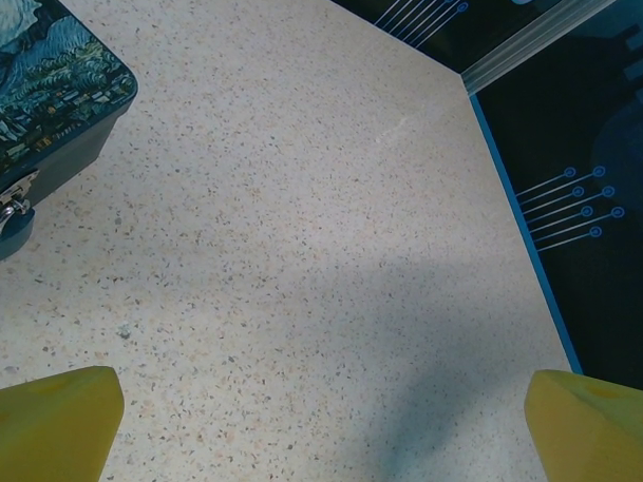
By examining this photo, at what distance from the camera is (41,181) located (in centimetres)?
20.8

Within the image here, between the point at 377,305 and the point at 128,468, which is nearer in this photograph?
the point at 128,468

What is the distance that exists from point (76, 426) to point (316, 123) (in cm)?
39.6

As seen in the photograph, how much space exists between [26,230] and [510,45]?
0.825 metres

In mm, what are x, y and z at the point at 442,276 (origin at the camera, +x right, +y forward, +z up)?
(144, 491, -43)

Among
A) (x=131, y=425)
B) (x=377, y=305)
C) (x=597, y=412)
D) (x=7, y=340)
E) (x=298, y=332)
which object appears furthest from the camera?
(x=377, y=305)

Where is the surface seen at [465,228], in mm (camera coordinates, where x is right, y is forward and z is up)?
(199, 572, 18)

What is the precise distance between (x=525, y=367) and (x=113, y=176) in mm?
534

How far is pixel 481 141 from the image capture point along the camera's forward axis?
0.740 metres

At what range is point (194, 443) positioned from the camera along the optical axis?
24.6cm

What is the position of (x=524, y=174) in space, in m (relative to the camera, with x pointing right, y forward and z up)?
(0.378, 0.766, 0.124)

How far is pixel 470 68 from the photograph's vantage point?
0.810 m

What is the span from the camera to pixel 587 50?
0.695 m

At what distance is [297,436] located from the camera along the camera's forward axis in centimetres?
29.2

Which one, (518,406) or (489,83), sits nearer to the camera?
(518,406)

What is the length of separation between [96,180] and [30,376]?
0.122m

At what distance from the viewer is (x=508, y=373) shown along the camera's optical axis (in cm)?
51.0

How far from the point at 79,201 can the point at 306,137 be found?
230 millimetres

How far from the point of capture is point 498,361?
0.506 m

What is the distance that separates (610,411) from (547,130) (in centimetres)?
79.3

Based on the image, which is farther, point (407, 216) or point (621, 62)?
point (621, 62)

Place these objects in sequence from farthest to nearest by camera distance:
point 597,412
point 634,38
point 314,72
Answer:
point 634,38 > point 314,72 > point 597,412

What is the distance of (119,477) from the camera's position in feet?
0.706
